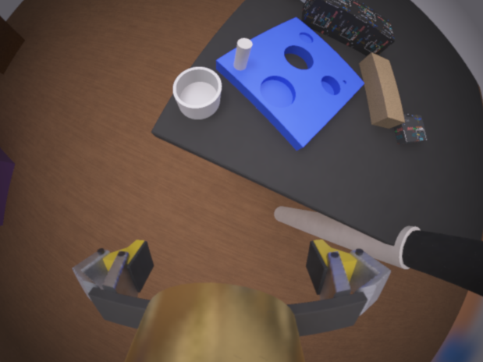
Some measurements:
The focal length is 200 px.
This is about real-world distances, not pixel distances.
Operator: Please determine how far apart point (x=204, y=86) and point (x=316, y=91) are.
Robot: 6.6 inches.
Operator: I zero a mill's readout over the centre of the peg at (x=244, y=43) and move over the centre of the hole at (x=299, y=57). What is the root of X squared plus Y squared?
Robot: 4.0 inches.
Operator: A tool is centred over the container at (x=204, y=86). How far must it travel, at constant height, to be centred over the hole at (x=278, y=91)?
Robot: 4.5 inches.
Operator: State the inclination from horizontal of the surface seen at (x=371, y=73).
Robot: 90°.
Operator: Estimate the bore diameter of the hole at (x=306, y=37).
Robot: 1.1 inches.
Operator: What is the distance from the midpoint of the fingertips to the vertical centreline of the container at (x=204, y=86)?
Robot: 6.9 inches.
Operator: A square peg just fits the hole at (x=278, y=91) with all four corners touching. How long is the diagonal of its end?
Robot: 2.1 inches.
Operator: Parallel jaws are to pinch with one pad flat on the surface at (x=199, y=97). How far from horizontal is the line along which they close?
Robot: 90°.
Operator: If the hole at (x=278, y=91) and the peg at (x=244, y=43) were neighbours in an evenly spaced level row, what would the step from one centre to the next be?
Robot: 2.7 inches.
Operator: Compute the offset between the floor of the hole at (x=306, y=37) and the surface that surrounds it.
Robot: 0.3 inches.
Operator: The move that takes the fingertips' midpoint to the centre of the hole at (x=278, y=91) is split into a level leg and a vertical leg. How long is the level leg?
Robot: 7.8 inches.
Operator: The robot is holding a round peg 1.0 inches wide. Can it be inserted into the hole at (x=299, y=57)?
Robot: Yes.
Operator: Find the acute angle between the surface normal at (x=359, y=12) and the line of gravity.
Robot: 1°.
